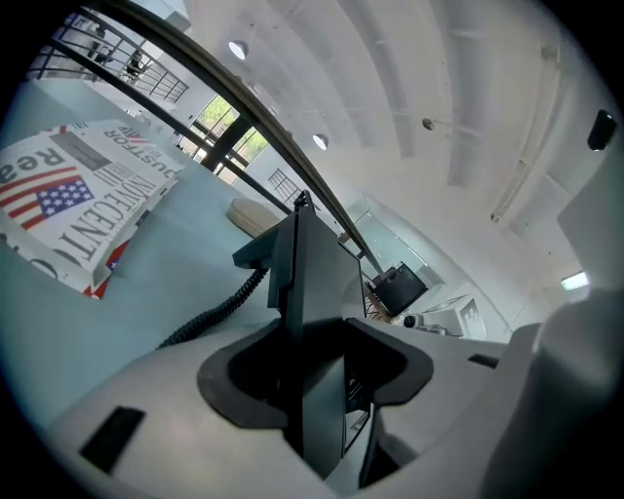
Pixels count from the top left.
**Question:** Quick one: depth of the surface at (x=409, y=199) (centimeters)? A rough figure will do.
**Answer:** It's roughly 303cm from the lens.

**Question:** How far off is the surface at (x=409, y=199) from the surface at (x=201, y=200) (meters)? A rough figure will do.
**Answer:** roughly 3.90m

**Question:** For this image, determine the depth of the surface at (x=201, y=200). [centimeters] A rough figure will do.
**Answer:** Approximately 25cm.

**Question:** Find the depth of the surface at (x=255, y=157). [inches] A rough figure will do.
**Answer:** Its depth is about 208in.

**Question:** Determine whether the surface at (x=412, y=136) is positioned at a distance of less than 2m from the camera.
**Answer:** no

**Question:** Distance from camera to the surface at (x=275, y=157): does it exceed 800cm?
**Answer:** no

